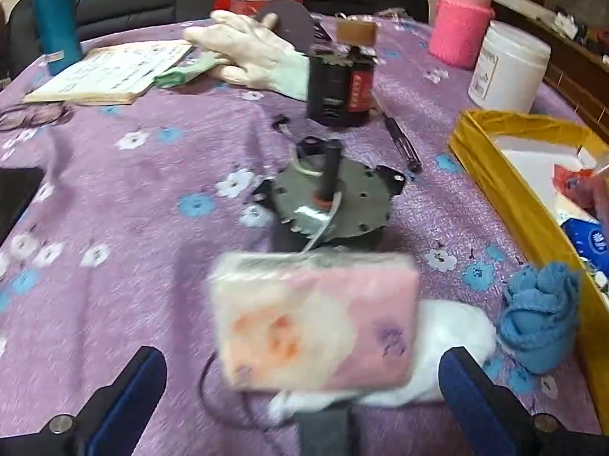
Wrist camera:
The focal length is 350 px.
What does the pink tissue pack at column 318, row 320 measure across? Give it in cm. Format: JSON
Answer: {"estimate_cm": 7.4}
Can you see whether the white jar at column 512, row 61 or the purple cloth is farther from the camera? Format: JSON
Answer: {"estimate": "white jar"}
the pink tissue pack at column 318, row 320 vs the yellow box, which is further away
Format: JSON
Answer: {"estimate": "yellow box"}
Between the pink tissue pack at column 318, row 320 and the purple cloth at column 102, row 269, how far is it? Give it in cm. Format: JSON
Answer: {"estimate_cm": 13.9}
